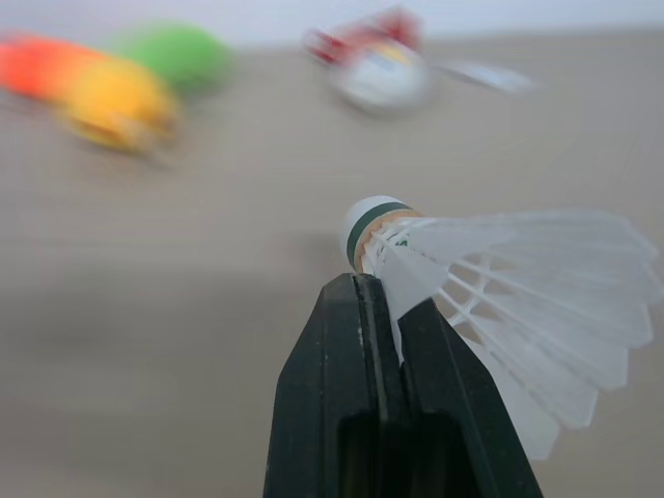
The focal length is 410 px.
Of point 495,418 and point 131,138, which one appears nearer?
point 495,418

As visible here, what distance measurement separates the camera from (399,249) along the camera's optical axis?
103 mm

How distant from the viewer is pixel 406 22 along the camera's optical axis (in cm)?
31.8

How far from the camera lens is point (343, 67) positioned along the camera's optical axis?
0.286 metres

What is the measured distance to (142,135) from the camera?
251mm

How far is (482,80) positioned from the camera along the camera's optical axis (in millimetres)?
322

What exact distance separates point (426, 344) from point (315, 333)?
19mm

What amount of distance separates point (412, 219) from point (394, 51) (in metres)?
0.206

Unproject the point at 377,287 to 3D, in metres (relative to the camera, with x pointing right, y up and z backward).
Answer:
(0.008, -0.007, -0.080)

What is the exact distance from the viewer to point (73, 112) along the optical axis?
0.249 meters

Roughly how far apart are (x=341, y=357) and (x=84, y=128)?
263 mm

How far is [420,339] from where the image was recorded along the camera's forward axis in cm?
6.6

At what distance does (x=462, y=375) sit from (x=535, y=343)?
0.070 meters

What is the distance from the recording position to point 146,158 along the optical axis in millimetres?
261

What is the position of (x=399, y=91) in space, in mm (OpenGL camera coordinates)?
(44, 105, -270)

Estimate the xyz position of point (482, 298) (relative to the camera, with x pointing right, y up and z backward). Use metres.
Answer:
(0.045, -0.015, -0.123)

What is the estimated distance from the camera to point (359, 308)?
0.237 feet

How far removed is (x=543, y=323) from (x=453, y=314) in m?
0.027

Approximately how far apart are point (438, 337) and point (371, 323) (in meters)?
0.011
